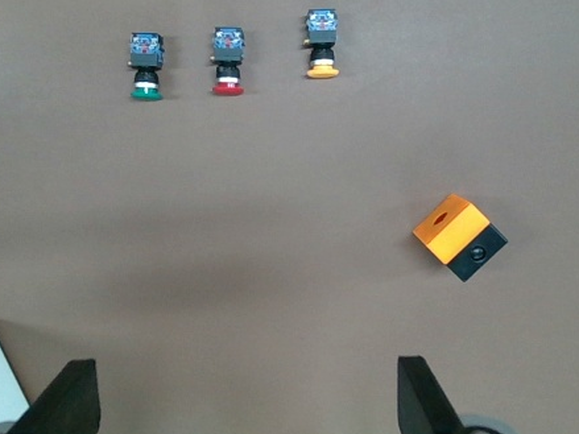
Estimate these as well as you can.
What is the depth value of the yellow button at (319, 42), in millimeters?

The yellow button at (319, 42) sits about 602 millimeters away.

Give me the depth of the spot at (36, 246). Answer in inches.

26.7 inches.

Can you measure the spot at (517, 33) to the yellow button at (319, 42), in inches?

It comes to 9.8 inches.

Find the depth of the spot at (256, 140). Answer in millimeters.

That's 652 millimeters.

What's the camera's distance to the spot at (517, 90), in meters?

The spot at (517, 90) sits about 0.637 meters away.

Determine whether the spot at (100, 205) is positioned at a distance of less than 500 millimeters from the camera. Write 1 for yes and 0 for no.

0

